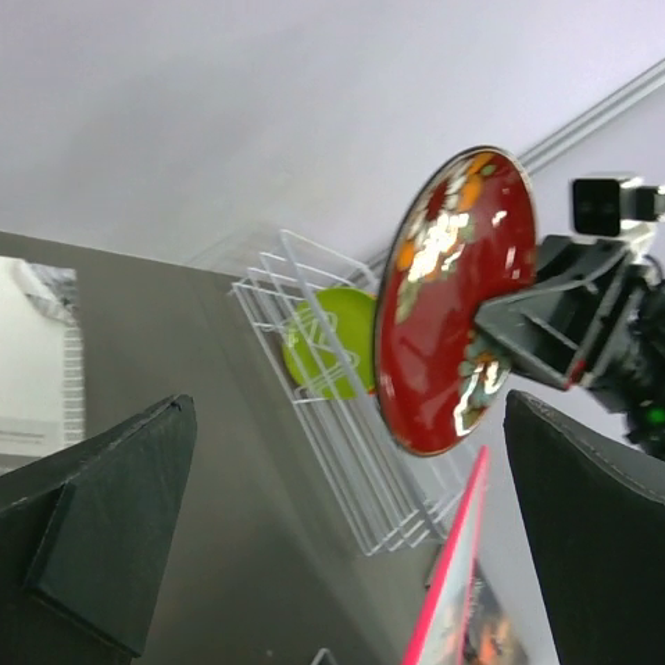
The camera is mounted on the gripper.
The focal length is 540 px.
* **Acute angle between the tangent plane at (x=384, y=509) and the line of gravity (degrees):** 88 degrees
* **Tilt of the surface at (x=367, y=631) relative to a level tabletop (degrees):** 0 degrees
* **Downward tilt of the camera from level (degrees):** 19 degrees
